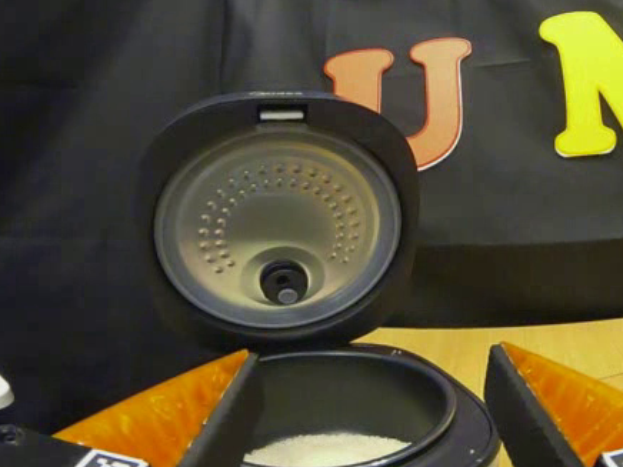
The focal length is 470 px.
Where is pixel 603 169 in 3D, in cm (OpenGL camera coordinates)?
(47.7, 10.5, -62.6)

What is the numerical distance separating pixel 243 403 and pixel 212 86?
101.3cm

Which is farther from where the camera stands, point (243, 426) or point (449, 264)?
point (449, 264)

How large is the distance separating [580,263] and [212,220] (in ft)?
2.088

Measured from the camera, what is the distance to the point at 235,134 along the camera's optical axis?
0.290 metres

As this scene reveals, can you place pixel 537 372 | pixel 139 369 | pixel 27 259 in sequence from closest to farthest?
1. pixel 537 372
2. pixel 27 259
3. pixel 139 369

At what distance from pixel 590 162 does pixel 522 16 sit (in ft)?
1.060

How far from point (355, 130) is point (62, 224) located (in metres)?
0.751

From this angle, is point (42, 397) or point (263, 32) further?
point (263, 32)

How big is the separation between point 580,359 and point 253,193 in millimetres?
552

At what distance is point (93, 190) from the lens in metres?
0.856

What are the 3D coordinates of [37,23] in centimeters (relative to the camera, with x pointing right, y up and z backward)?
(-57.1, 43.5, -69.8)

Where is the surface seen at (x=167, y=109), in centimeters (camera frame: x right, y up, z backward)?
(-32.9, 30.1, -94.5)

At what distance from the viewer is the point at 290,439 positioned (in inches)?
14.79

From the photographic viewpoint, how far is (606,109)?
60.2 centimetres

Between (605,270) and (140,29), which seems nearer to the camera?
(605,270)

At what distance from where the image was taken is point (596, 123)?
617 mm

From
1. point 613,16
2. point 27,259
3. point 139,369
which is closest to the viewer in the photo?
point 613,16

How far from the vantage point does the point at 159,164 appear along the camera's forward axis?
288mm

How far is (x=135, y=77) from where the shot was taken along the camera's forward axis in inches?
34.60

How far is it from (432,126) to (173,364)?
828 millimetres

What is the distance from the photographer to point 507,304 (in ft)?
2.502

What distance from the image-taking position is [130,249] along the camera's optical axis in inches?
36.31
